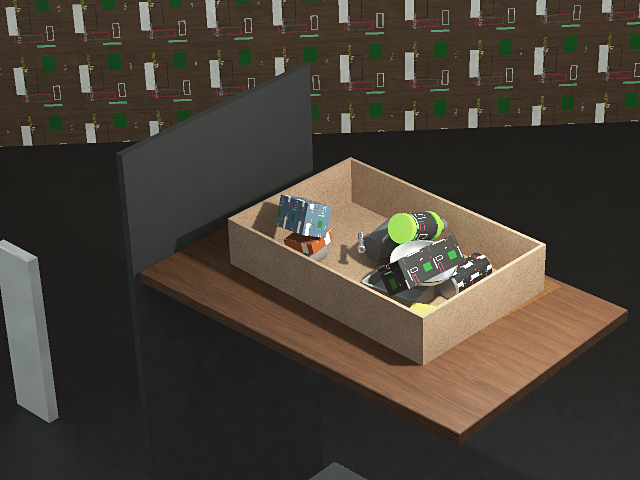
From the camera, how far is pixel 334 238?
4.043m

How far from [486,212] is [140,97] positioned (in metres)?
1.406

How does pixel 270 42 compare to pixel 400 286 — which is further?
pixel 270 42

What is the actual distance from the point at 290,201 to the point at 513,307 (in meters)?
0.556

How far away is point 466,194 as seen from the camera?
6.136 metres

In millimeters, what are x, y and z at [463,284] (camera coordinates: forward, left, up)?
(3776, -316, -98)

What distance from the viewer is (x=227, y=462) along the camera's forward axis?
14.643 ft

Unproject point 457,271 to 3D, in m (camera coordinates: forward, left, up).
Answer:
(3.781, -0.303, -0.069)

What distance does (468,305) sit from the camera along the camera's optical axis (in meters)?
3.635

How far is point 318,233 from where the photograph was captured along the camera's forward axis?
3.841 metres

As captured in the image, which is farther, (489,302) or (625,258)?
(625,258)

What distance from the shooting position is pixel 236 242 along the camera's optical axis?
154.11 inches

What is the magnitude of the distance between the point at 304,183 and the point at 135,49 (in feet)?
8.134

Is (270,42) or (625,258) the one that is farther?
(270,42)

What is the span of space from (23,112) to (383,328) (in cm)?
317.4

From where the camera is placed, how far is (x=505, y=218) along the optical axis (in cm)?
598.3

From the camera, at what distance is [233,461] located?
14.703 ft
